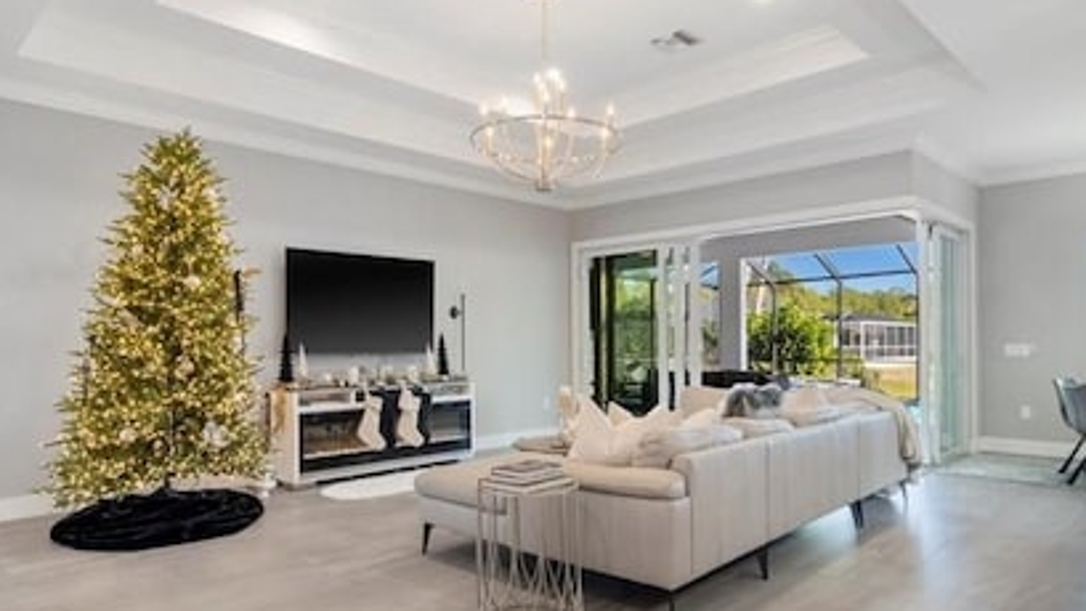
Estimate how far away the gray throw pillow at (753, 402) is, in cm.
432.6
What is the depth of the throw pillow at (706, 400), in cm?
520.3
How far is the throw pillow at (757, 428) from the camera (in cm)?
386.8
